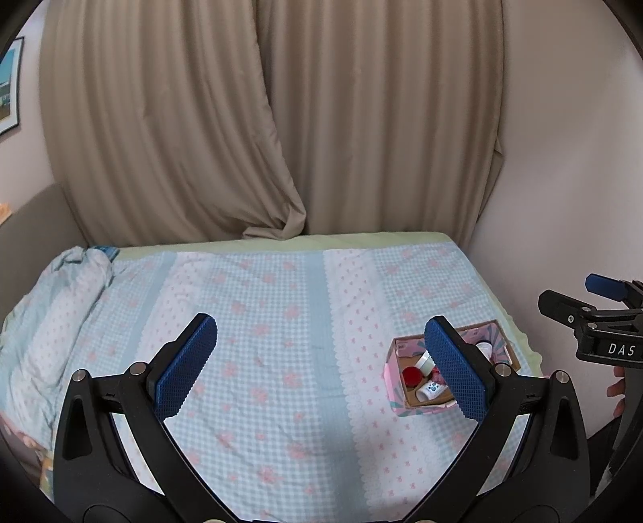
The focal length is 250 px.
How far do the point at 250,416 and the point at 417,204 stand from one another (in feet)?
3.432

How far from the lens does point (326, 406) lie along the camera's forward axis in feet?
1.594

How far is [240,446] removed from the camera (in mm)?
389

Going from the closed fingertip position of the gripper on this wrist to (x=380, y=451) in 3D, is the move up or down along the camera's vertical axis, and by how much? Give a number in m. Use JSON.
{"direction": "down", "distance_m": 0.402}

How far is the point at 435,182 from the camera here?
3.304 feet

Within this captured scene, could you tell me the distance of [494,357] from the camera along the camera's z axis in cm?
50.3

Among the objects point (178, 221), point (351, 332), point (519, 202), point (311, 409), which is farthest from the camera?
point (178, 221)

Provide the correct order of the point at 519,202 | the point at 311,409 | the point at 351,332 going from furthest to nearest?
1. the point at 519,202
2. the point at 351,332
3. the point at 311,409

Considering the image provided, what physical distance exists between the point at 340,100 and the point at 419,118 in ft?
1.041

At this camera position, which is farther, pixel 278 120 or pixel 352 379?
pixel 278 120

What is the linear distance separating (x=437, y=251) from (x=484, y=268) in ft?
1.141

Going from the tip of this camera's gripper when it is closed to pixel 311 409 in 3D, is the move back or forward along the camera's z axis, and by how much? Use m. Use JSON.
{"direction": "forward", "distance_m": 0.349}

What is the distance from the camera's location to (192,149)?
30.75 inches

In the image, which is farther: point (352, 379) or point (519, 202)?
point (519, 202)

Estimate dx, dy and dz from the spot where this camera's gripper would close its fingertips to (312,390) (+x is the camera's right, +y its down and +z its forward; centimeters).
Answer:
(-2.3, 30.3, 38.9)

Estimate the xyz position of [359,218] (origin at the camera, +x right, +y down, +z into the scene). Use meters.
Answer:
(0.164, -0.129, 1.060)

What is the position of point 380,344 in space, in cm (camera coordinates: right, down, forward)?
(15.8, 26.0, 61.8)

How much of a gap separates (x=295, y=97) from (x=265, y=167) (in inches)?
10.86

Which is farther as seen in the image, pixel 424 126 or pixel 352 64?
pixel 424 126

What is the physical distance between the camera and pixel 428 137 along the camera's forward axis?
876 millimetres

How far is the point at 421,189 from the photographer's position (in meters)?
1.030

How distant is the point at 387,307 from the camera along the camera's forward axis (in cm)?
71.8

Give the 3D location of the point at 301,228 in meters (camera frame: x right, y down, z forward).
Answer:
(-0.083, -0.082, 1.009)

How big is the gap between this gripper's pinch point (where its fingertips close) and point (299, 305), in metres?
0.622

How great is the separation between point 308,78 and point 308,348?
844 mm

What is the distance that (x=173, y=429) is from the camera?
387 millimetres

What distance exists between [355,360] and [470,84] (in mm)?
1073
